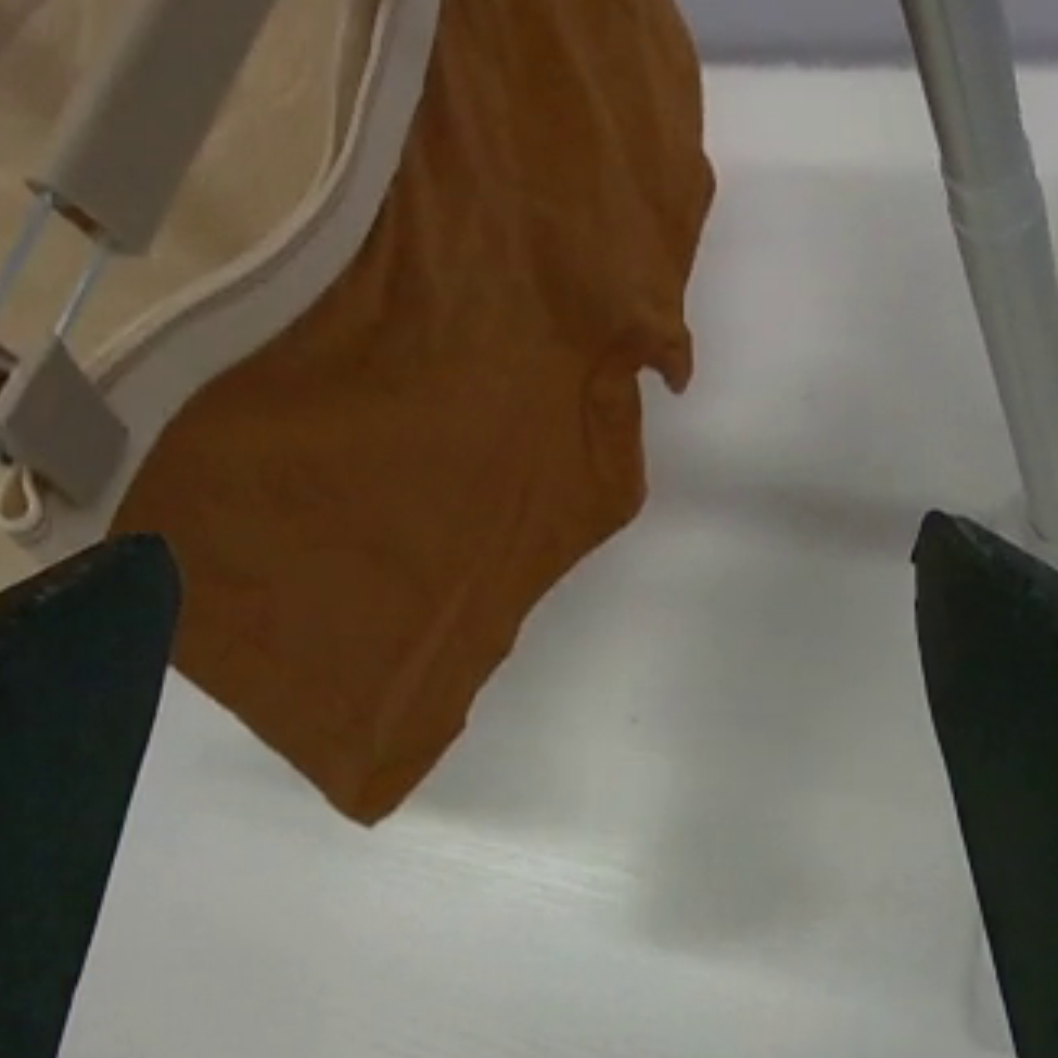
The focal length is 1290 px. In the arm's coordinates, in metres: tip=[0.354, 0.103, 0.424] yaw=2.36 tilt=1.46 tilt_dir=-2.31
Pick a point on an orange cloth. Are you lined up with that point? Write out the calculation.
Orange cloth: at (372, 489)
Going straight down, the gripper lands at: (950, 1002)
Error right in the image ~ -0.126 m
Error up in the image ~ 0.121 m
Image right, in the arm's axes = (cos(yaw), sin(yaw)) = (cos(2.36), sin(2.36)) = (-0.710, 0.704)
Image up, in the arm's axes = (-sin(yaw), cos(yaw)) = (-0.704, -0.710)
Move = error right * image right + error up * image up = -0.126 * (-0.710, 0.704) + 0.121 * (-0.704, -0.710) = (0.004, -0.175) m
New position = tip + move = (0.354, 0.103) + (0.004, -0.175) = (0.358, -0.072) m
Length of the move = sqrt(0.004**2 + (-0.175)**2) = 0.175 m
Lined up (within 0.02 m)? 0.175 >= 0.02, so no
